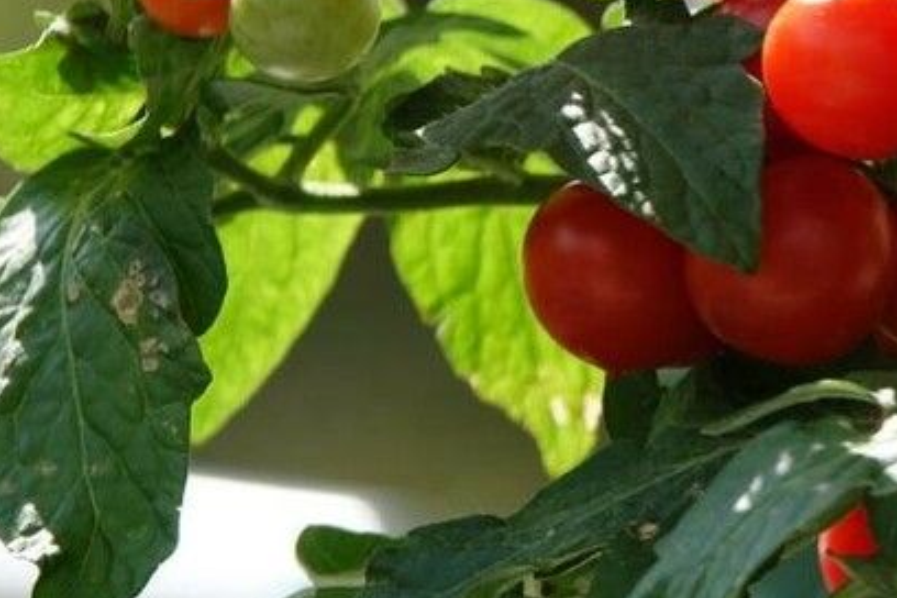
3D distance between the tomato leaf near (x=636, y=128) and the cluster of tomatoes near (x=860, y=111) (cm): 3
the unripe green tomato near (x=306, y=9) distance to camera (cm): 53
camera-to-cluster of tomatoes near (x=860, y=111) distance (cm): 48
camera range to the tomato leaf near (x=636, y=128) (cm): 48
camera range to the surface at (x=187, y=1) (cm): 54
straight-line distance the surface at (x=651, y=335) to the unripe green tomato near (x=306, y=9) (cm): 7
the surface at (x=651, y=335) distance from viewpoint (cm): 51
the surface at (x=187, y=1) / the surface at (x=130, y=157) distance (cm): 3
